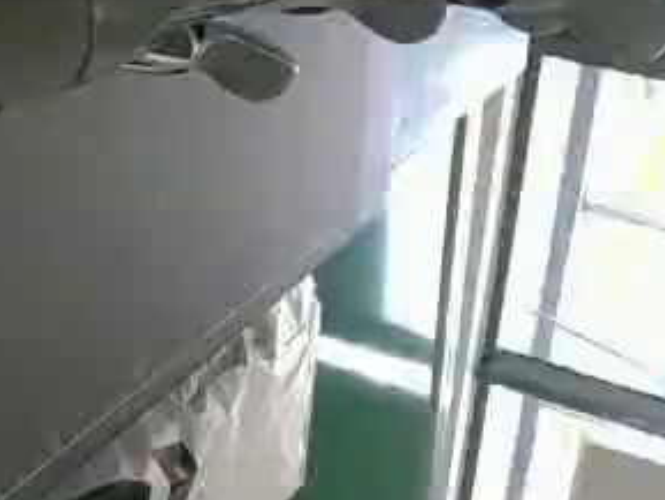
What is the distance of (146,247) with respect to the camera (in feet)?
1.32

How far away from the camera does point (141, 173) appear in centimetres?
38.5

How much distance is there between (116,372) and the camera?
0.40 meters

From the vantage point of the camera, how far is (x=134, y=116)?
14.64 inches

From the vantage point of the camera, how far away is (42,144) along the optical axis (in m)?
0.33

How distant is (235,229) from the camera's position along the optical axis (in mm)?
464

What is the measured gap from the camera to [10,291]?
0.34 m

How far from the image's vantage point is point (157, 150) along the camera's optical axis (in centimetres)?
39.2

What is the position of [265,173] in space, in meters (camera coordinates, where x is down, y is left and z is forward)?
(-0.036, 0.031, 0.477)

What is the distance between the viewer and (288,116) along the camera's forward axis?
0.49m
